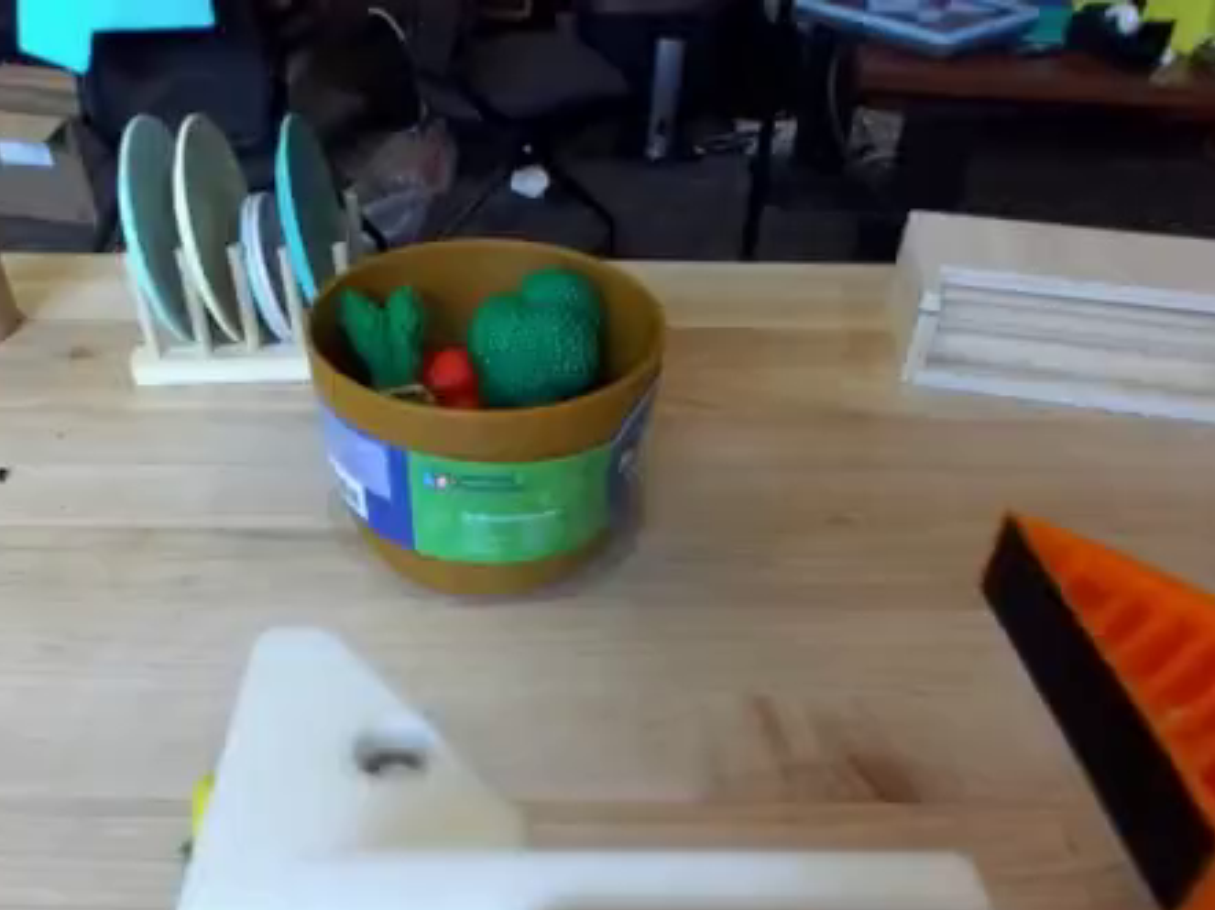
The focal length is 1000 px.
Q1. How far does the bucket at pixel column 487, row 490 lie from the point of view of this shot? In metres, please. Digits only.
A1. 0.358

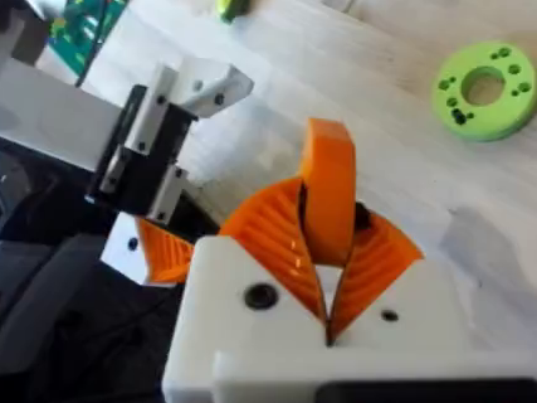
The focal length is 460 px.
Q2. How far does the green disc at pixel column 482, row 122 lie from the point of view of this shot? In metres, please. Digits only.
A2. 0.393

